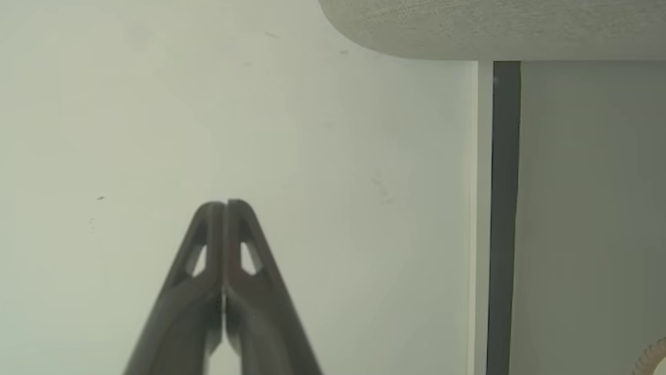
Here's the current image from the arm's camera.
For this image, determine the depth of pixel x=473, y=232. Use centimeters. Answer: Roughly 76.4 cm.
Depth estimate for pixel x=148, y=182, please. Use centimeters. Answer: About 59.8 cm from the camera.
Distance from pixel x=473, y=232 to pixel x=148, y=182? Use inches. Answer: My estimate is 19.5 in.
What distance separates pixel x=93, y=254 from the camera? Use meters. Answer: It's about 0.592 m away.
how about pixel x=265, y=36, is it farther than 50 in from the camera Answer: No.
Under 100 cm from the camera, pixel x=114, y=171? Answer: Yes.
